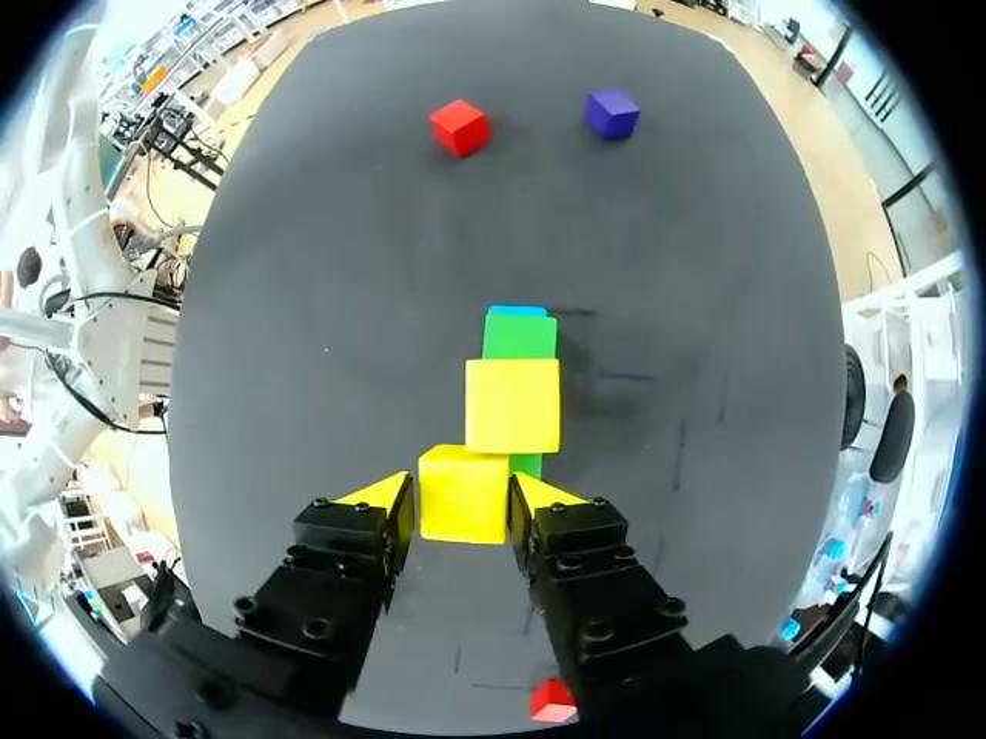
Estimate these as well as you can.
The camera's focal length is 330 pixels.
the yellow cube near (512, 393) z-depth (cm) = 10.2
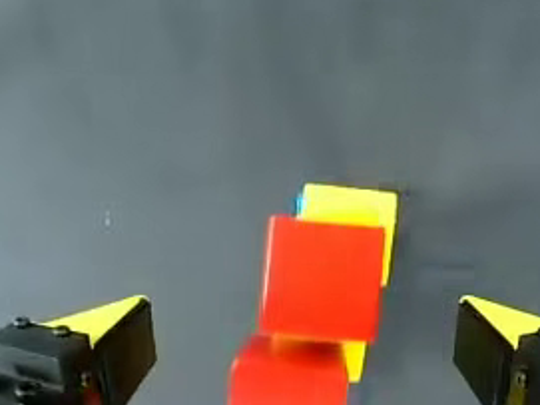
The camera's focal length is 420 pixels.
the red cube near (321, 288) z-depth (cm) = 10.2
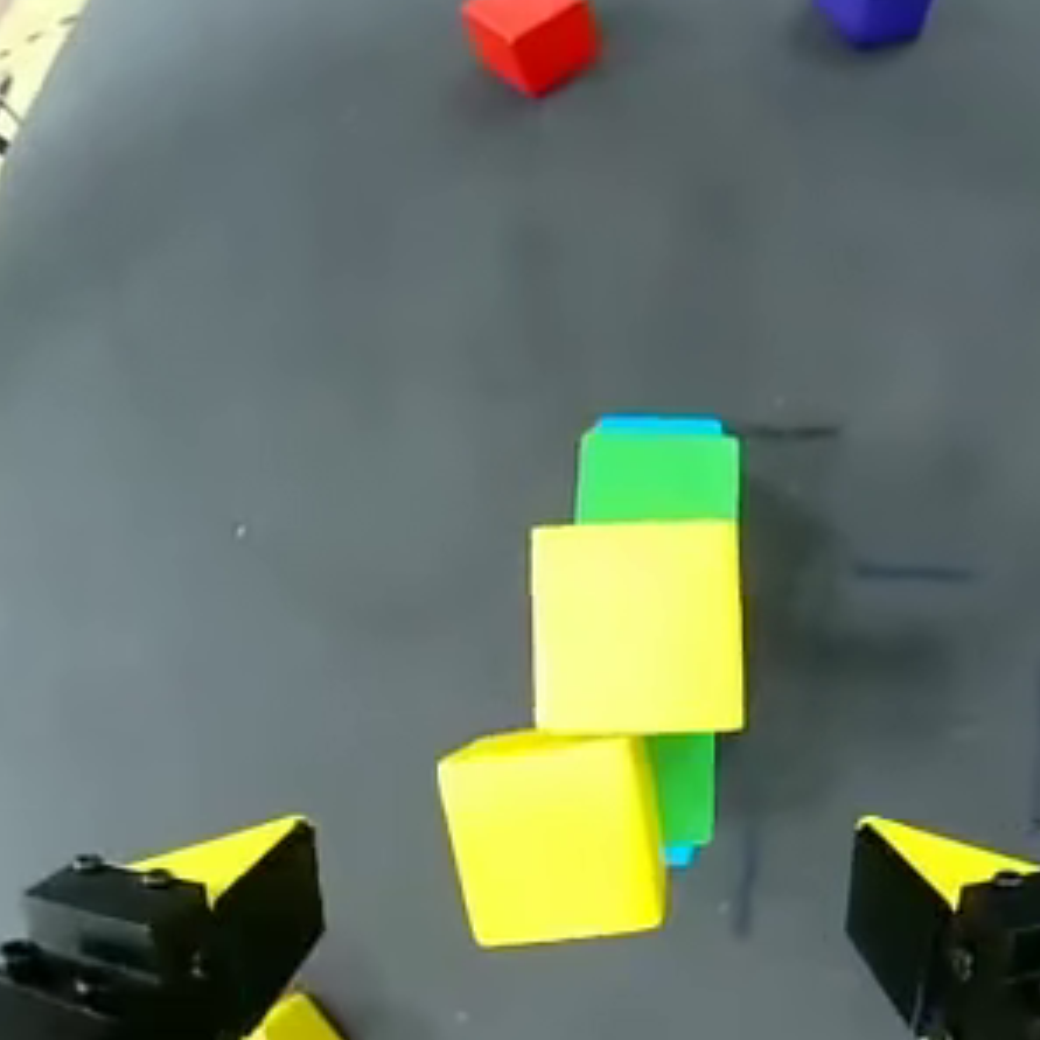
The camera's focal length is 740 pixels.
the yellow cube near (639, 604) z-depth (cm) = 10.6
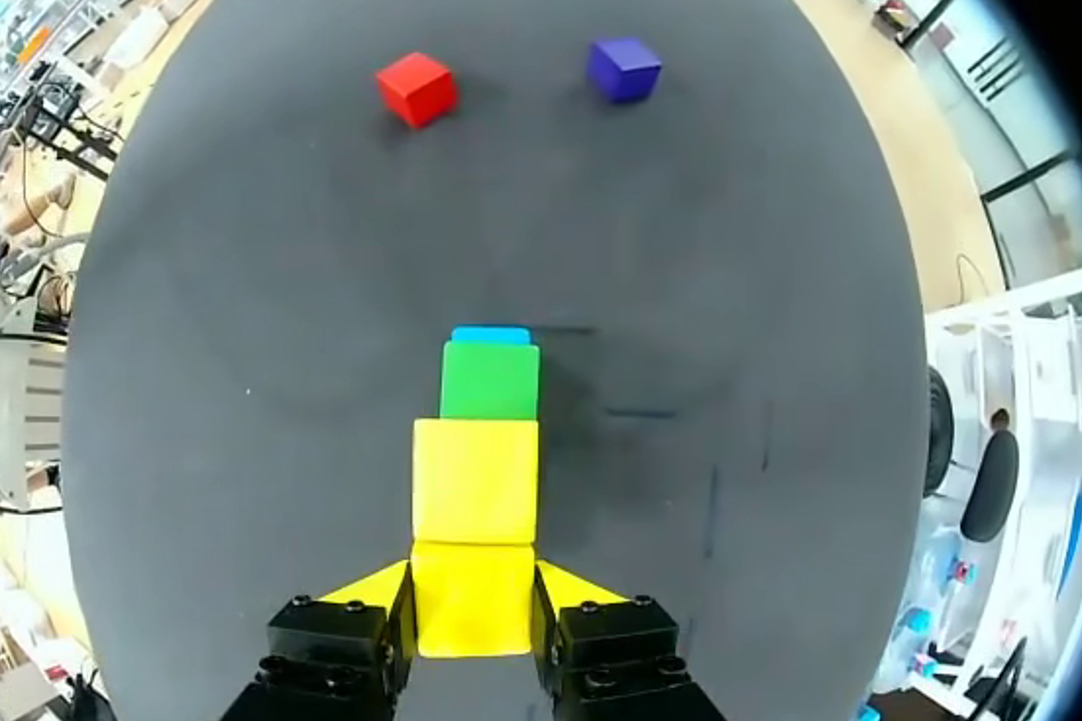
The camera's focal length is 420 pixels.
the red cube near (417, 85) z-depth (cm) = 16.3
